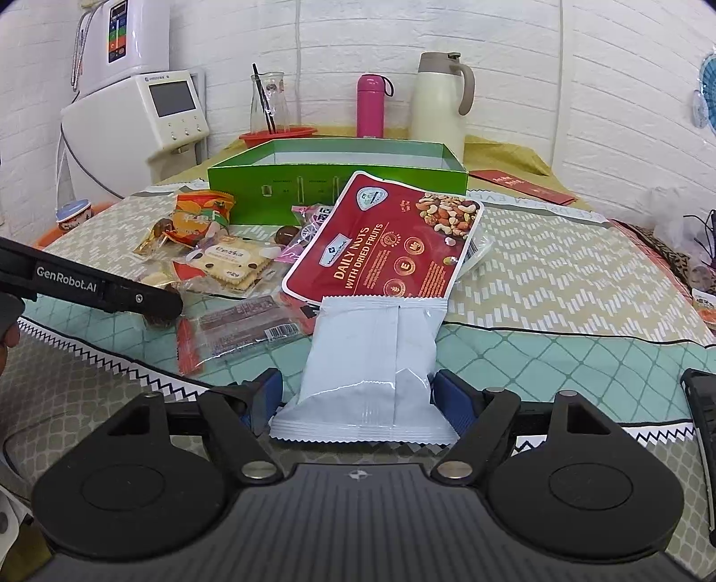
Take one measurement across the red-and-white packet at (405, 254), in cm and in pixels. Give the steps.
Real size ≈ 11.1 cm
Edges: (318, 232), (459, 268)
Apparent size = √((459 − 318)² + (268 − 232)²) = 146 px
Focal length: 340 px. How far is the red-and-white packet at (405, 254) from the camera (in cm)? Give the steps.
Distance = focal length × real size ÷ apparent size = 340 × 11.1 ÷ 146 = 25.8 cm
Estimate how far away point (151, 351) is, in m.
0.19
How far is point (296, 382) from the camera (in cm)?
17.3
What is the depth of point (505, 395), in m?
0.09
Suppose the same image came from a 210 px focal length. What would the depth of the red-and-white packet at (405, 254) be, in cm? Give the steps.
Distance = focal length × real size ÷ apparent size = 210 × 11.1 ÷ 146 = 16.0 cm
